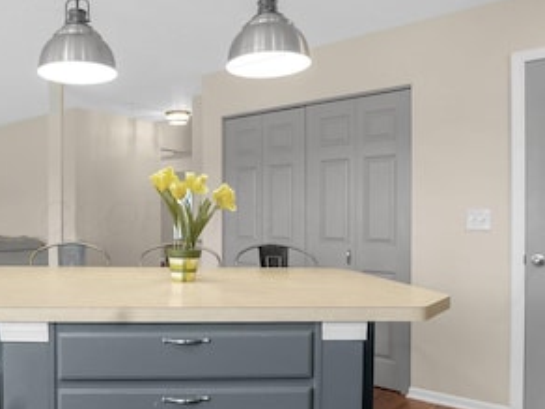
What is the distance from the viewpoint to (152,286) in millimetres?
1674

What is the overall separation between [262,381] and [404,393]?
7.89 feet

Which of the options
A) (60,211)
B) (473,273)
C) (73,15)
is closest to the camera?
(73,15)

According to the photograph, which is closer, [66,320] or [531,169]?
[66,320]

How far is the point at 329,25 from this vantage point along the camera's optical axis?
11.5 ft

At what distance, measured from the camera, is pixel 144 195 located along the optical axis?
6580 millimetres

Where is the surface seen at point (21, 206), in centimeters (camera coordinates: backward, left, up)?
(-635, 344, -2)

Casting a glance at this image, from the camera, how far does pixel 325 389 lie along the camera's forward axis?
4.77ft

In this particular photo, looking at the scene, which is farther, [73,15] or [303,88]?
[303,88]

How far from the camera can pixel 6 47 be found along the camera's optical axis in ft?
11.6

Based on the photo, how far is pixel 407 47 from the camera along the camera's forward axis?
11.8 ft

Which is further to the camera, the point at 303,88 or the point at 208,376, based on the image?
the point at 303,88

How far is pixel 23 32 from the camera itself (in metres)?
3.27

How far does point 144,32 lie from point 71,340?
8.97 feet

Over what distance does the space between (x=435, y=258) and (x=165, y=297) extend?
240 centimetres

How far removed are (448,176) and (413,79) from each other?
67 cm

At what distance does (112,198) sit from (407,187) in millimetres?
3866

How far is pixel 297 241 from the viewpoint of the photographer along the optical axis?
3974 mm

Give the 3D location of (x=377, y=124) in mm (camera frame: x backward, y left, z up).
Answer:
(-3687, -654, 537)

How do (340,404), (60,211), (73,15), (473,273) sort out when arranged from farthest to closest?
1. (60,211)
2. (473,273)
3. (73,15)
4. (340,404)

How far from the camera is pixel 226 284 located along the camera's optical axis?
6.05 ft

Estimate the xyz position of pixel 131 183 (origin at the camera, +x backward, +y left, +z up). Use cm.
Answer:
(-640, 187, 27)

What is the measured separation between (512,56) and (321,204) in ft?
4.62
